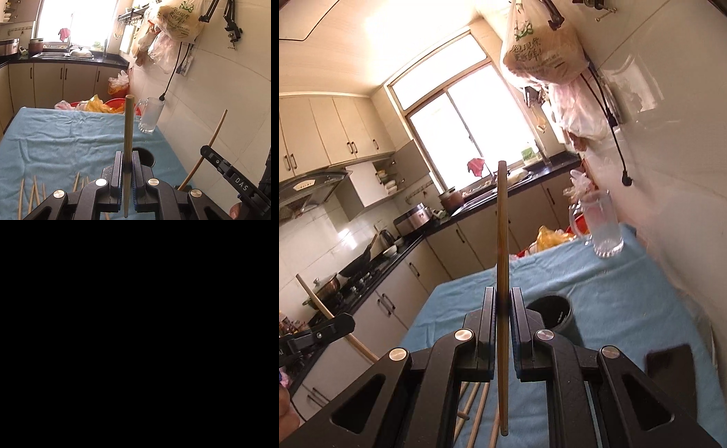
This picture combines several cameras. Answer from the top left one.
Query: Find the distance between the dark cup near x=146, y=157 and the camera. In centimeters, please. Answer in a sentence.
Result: The distance between the lens and the dark cup near x=146, y=157 is 38.0 cm.
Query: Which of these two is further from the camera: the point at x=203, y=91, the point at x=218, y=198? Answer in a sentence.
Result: Comparing the point at x=218, y=198 and the point at x=203, y=91, the more distant object is the point at x=203, y=91.
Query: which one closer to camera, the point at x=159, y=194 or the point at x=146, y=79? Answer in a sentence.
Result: In the comparison between the point at x=159, y=194 and the point at x=146, y=79, the closer to the camera is the point at x=159, y=194.
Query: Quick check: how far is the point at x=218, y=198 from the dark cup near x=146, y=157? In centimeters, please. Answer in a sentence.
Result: The distance separating the point at x=218, y=198 and the dark cup near x=146, y=157 is roughly 39.5 cm.
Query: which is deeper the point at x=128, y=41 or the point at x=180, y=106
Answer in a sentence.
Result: When the point at x=128, y=41 and the point at x=180, y=106 are compared by camera distance, the farther is the point at x=128, y=41.
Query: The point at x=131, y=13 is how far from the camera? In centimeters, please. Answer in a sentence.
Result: From where the picture was taken, the point at x=131, y=13 is about 116.5 cm away.
